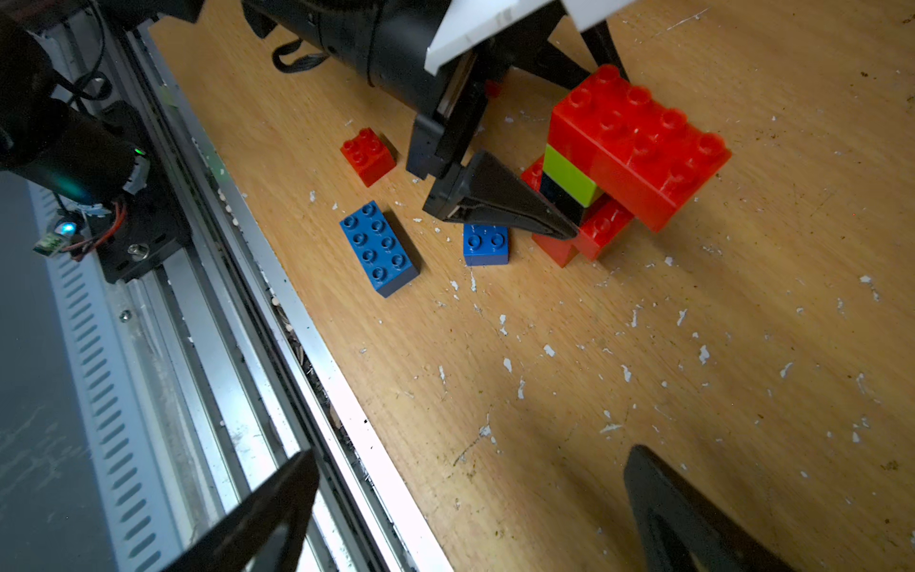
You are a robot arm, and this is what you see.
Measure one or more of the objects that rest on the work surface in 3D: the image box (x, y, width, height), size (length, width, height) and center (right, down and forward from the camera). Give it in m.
- blue toy brick: [340, 201, 79, 97], [0.064, 0.031, 0.024], [-0.058, -0.025, 0.244] m

